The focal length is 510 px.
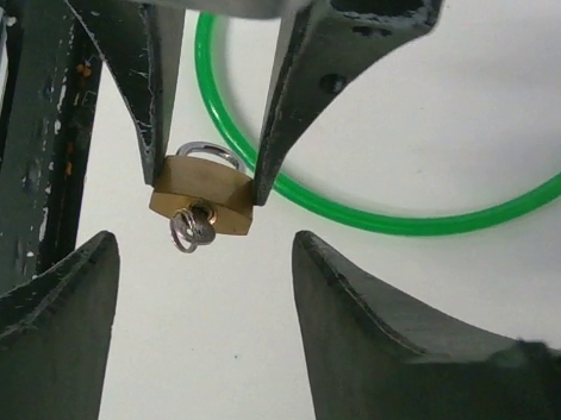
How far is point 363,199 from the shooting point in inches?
13.89

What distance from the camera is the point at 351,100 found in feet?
1.205

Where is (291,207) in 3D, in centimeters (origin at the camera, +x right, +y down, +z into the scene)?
(0.6, -0.2, 35.1)

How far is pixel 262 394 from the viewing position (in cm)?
32.6

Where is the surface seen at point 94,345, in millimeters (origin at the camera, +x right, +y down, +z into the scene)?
(-44, 32, 118)

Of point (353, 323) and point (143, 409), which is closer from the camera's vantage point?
point (353, 323)

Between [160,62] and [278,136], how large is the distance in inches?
1.70

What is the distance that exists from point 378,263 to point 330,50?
24.1cm

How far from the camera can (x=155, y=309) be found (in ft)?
1.097

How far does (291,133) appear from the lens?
0.158 meters

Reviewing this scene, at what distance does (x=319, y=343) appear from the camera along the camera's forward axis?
4.61 inches

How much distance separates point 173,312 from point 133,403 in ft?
0.203

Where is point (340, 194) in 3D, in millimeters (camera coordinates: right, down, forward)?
(38, -11, 353)

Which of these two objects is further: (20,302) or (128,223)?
(128,223)

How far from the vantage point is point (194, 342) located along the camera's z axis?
1.086 ft

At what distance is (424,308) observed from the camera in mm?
95

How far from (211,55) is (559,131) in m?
0.242

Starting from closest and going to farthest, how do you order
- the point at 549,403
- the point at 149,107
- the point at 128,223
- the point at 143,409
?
the point at 549,403 → the point at 149,107 → the point at 143,409 → the point at 128,223

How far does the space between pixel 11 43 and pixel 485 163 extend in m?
0.357

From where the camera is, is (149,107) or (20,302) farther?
(149,107)

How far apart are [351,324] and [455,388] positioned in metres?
0.036

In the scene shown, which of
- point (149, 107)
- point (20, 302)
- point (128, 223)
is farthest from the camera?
point (128, 223)

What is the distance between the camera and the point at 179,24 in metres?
0.160
